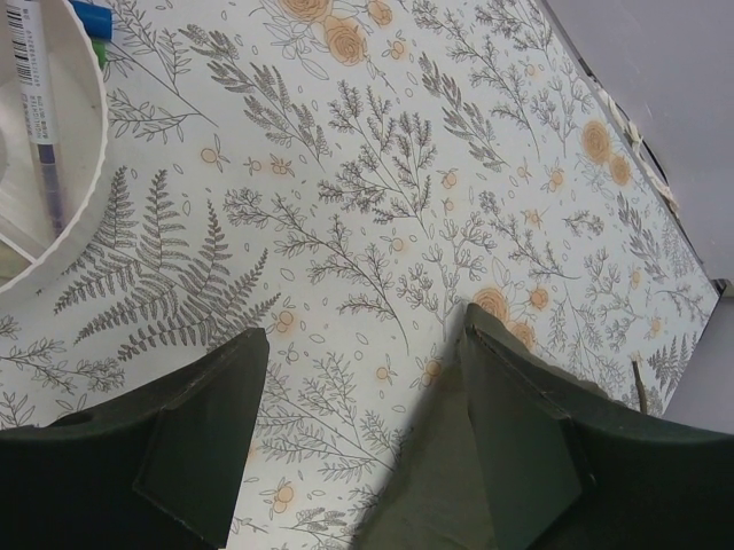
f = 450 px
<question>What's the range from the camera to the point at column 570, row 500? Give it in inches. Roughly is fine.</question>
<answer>approximately 3 in</answer>
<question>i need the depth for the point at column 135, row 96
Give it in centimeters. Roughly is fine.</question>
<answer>approximately 24 cm</answer>
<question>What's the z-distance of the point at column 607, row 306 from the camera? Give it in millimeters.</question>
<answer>approximately 417 mm</answer>
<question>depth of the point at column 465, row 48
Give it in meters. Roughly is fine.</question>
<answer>approximately 0.35 m</answer>
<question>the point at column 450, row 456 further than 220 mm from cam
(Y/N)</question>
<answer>Y</answer>
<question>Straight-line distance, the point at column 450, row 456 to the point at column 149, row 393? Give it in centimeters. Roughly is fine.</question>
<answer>approximately 25 cm</answer>
